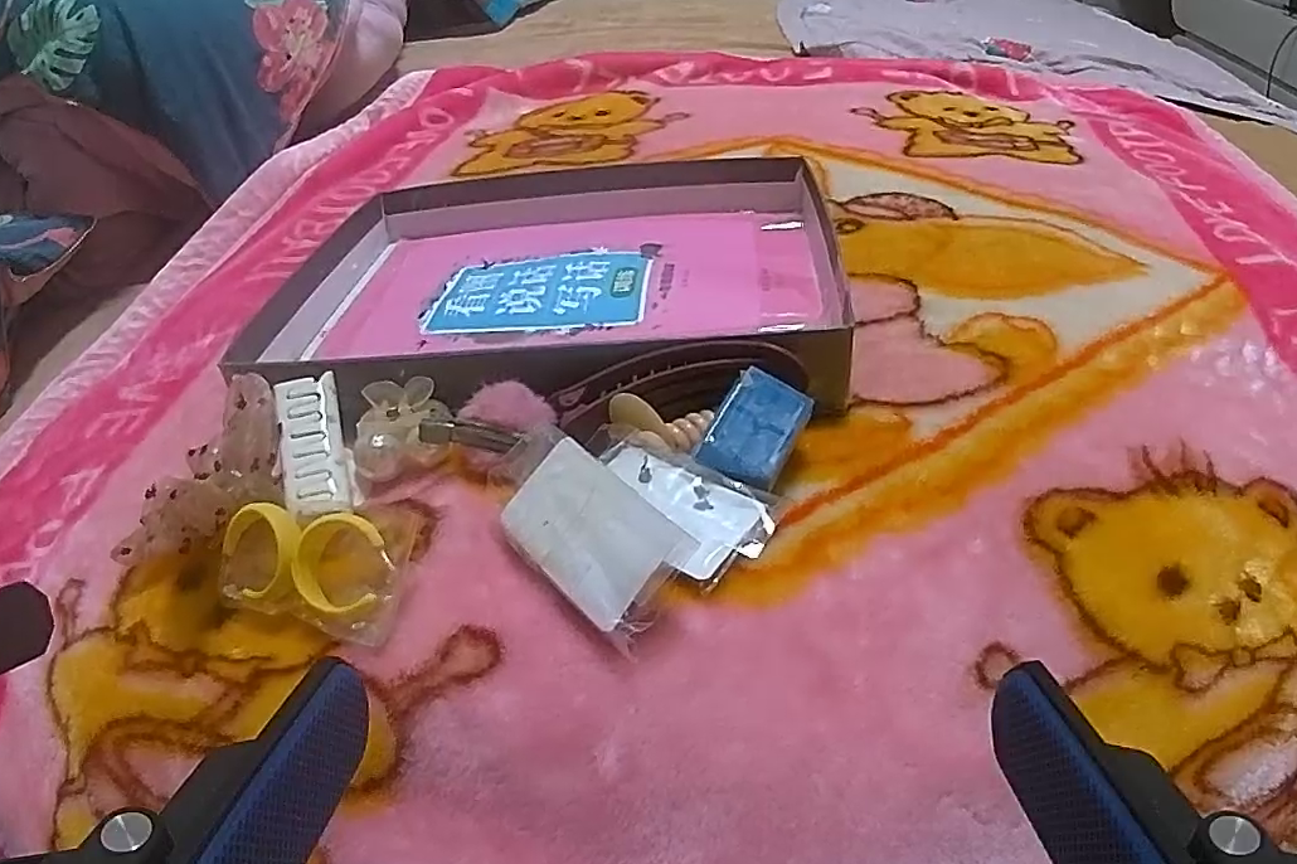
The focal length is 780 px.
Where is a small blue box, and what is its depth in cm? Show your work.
Pixel: (752, 437)
Endpoints: (717, 409), (793, 450)
Span in the image = sqrt((793 - 717)**2 + (450 - 409)**2) = 86 px
Actual span ~ 3.2 cm
Distance from the camera = focal length * actual span / span in the image = 780 * 3.2 / 86 = 29.0 cm
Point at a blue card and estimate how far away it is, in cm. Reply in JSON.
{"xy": [563, 289], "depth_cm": 42.2}
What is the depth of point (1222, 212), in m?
0.489
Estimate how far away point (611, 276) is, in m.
0.429
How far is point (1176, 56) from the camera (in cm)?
93.6
